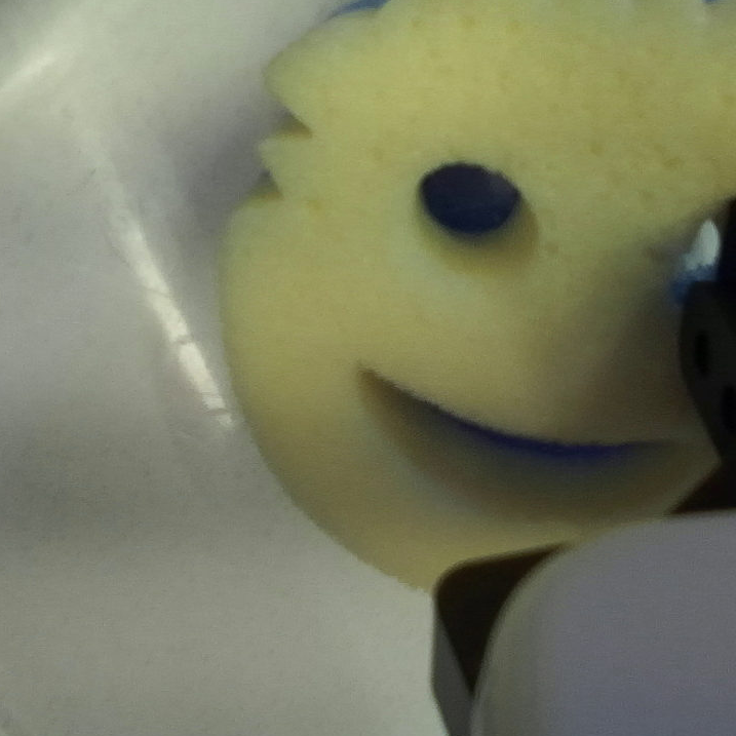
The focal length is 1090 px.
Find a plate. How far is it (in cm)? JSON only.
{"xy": [94, 641], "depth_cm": 22.9}
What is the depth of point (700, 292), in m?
0.143
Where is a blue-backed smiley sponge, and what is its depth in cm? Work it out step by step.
Location: (539, 113)
Edges: (267, 82), (673, 344)
Apparent size = √((673 − 267)² + (344 − 82)²) = 483 px
Physical size ≈ 6.8 cm
Distance from the camera = focal length × physical size ÷ apparent size = 1090 × 6.8 ÷ 483 = 15.3 cm
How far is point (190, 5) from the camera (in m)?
0.189
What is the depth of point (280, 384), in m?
0.165
